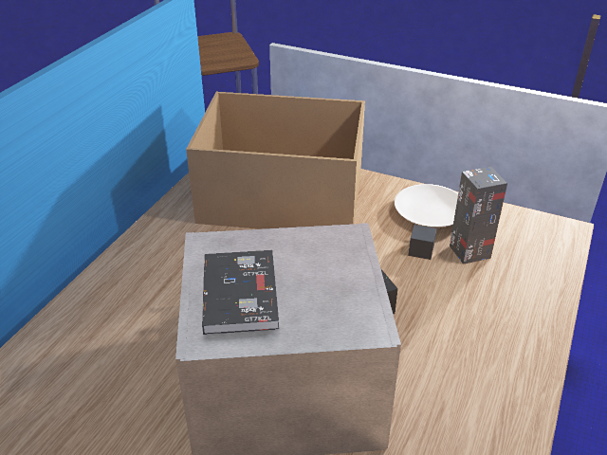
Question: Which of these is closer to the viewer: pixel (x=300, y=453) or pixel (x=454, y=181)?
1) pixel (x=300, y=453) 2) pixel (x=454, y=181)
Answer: 1)

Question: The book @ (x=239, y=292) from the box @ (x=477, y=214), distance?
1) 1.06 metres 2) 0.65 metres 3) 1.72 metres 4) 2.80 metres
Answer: 2)

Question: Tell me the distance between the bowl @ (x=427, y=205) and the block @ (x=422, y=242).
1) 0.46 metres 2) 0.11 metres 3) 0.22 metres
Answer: 3)

